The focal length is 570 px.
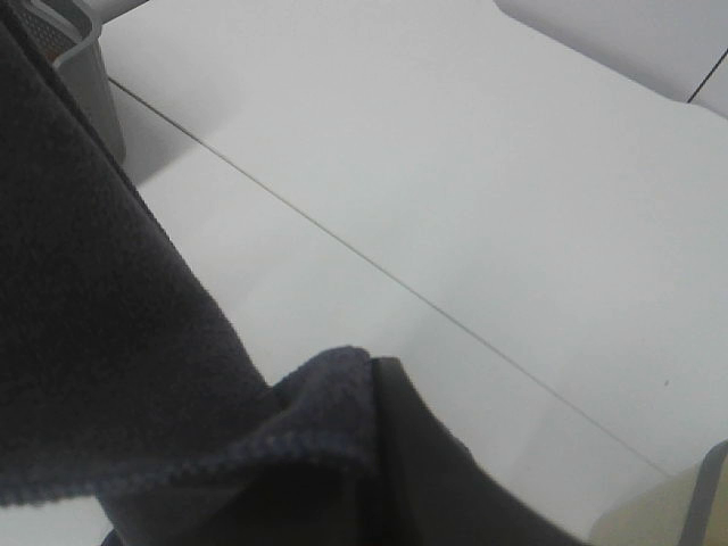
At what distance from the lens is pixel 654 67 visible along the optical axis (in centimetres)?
83.0

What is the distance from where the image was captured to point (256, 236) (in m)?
0.589

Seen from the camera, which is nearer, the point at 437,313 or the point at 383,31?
the point at 437,313

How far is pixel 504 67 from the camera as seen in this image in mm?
802

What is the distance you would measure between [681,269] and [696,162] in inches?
7.42

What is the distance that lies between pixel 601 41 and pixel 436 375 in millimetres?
606

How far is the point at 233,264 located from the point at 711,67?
2.289 ft

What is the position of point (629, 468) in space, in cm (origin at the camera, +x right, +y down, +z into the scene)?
(23.3, 18.8, 50.5)

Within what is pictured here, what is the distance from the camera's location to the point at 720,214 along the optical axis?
2.297ft

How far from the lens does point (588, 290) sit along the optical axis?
60.9 cm

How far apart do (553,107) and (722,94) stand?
25.2 cm

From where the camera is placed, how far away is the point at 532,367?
0.550m

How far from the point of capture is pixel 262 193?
620 mm

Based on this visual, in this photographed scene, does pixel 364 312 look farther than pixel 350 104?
No

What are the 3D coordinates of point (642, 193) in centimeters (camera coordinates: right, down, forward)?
(33.8, -7.2, 69.9)

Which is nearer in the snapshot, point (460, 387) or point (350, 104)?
point (460, 387)

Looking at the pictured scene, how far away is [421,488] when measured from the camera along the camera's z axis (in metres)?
0.072
